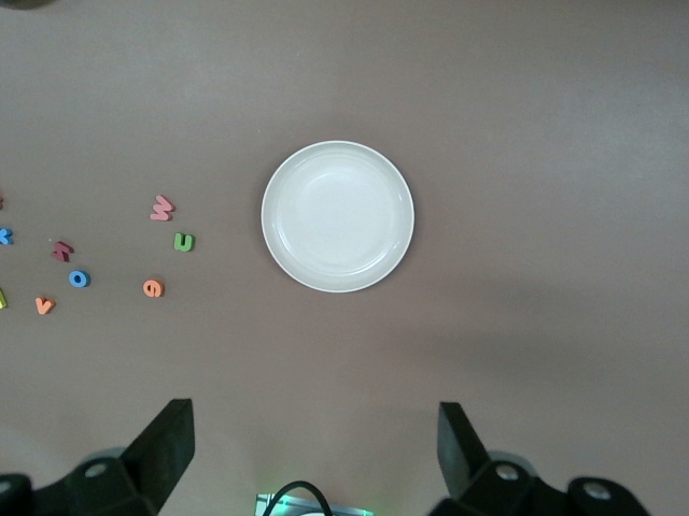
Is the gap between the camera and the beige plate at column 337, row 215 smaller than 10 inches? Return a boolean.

false

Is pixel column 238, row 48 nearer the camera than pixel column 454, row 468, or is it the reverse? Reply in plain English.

Pixel column 454, row 468 is closer to the camera.

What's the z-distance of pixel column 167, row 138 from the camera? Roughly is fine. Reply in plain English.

Around 22 inches.

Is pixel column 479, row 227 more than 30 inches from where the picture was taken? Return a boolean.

false

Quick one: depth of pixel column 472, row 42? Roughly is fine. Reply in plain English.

Roughly 20 inches from the viewpoint.

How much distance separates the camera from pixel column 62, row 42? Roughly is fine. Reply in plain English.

The camera is 21 inches from pixel column 62, row 42.

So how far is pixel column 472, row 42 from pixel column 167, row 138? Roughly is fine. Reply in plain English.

Just about 16 inches.

